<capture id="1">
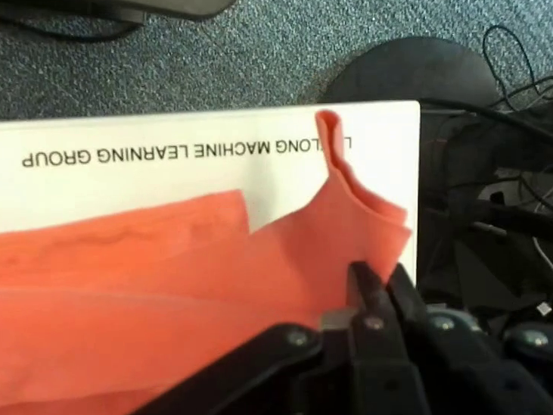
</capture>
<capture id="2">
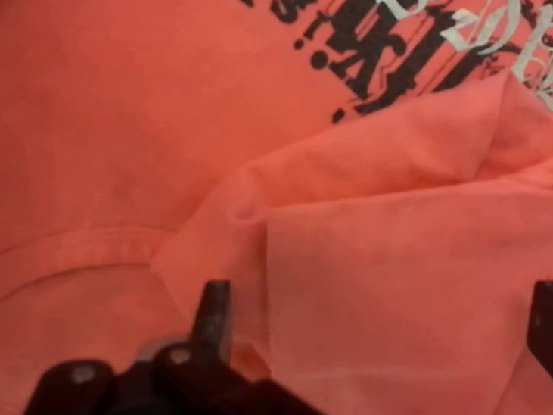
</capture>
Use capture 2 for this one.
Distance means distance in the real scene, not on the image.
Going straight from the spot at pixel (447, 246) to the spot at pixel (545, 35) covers 0.071 meters.
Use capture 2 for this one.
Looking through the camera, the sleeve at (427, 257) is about 0.183 meters away.
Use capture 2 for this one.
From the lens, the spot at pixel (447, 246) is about 0.183 meters away.
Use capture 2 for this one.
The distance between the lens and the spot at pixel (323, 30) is 0.169 meters.
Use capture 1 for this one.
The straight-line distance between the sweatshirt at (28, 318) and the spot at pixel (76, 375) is 0.027 meters.
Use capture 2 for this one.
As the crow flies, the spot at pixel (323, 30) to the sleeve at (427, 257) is 0.079 meters.
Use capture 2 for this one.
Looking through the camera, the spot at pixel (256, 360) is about 0.194 meters away.
